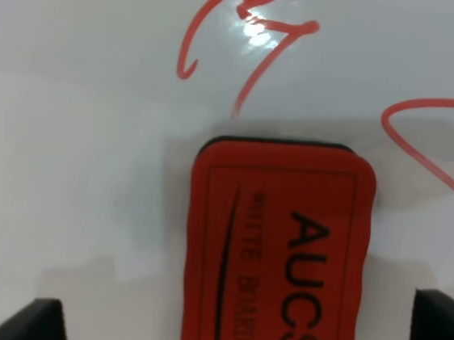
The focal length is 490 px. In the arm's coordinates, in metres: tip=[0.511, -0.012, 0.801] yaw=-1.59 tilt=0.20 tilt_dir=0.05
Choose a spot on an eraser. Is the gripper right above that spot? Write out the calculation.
Eraser: pixel (283, 275)
Spot straight below the gripper: (228, 260)
Error right in the picture ≈ 0.018 m
Error up in the picture ≈ -0.005 m
Picture right, in the arm's axes = (cos(yaw), sin(yaw)) = (cos(-1.59), sin(-1.59)) = (-0.019, -1.000)
Picture up, in the arm's axes = (-sin(yaw), cos(yaw)) = (1.000, -0.019)
Move = error right × picture right + error up × picture up = 0.018 × (-0.019, -1.000) + (-0.005) × (1.000, -0.019) = (-0.005, -0.018) m
Goal = tip + move = (0.511, -0.012) + (-0.005, -0.018) = (0.506, -0.030) m
Distance to move = √((-0.005)² + (-0.018)²) = 0.019 m
Lined up (within 0.02 m)? 0.019 < 0.02, so yes
